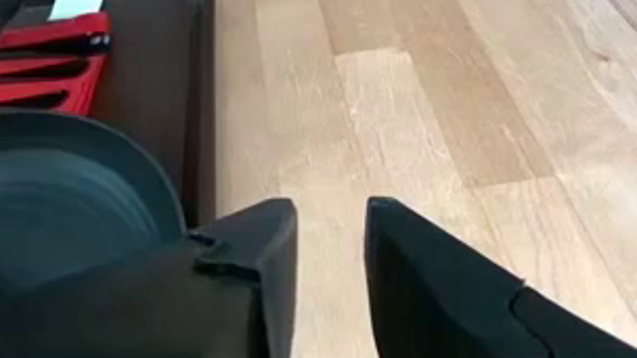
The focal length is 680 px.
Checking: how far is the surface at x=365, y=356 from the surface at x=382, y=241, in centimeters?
21.3
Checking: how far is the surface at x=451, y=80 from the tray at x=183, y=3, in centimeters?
21.3
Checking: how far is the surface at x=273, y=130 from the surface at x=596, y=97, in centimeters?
18.5
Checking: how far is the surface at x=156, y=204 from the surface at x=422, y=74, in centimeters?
19.1
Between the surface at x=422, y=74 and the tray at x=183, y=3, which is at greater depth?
tray at x=183, y=3
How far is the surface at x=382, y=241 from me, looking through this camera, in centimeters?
9.3
